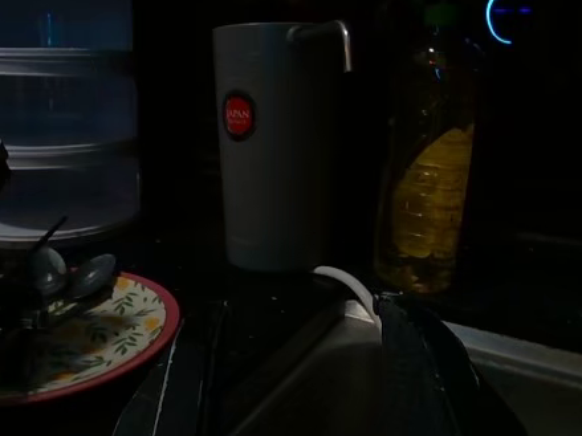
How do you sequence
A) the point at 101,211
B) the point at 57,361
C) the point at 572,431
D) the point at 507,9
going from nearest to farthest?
the point at 57,361 → the point at 572,431 → the point at 507,9 → the point at 101,211

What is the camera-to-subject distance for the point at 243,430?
367 mm

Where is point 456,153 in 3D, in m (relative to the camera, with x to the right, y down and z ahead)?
(0.145, -0.058, 0.482)

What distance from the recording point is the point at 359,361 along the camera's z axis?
1.555 ft

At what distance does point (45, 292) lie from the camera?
37.8cm

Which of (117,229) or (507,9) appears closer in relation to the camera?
(507,9)

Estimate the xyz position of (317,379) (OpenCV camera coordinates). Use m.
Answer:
(0.022, 0.136, 0.452)

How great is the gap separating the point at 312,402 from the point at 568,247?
28.2 centimetres

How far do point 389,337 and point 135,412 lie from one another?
50 millimetres

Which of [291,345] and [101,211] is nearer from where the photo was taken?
[291,345]

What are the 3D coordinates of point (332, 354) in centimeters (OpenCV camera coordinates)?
(3.5, 11.8, 46.7)

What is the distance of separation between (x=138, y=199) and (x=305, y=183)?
0.915ft

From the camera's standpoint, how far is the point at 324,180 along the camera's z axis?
0.523 metres

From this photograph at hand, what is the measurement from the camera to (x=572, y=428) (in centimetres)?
42.9

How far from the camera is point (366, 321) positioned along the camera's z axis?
1.662 ft

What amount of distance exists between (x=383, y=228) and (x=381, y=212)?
1.7 centimetres

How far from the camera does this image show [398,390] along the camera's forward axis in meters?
0.093

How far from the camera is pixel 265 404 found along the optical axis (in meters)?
0.394

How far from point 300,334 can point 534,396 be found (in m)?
0.195

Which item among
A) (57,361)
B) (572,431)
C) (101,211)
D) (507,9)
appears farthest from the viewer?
(101,211)

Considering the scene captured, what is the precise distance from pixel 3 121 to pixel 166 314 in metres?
0.360

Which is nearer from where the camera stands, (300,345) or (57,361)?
(57,361)

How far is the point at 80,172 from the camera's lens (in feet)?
2.060
